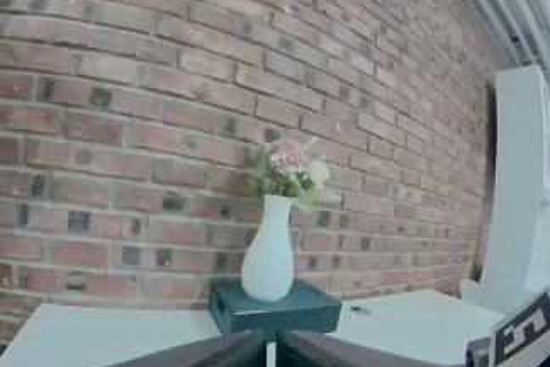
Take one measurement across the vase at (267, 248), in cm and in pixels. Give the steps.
Real size ≈ 8.4 cm
Edges: (248, 248), (291, 248)
Apparent size = 291 - 248 = 43 px
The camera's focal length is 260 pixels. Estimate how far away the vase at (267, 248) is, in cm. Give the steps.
Depth = focal length · real size / apparent size = 260 · 8.4 / 43 = 50.8 cm
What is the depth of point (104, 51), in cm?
40.9
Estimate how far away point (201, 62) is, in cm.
50.1
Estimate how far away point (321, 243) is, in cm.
69.6
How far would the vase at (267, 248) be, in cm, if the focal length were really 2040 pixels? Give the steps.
Depth = focal length · real size / apparent size = 2040 · 8.4 / 43 = 398.5 cm
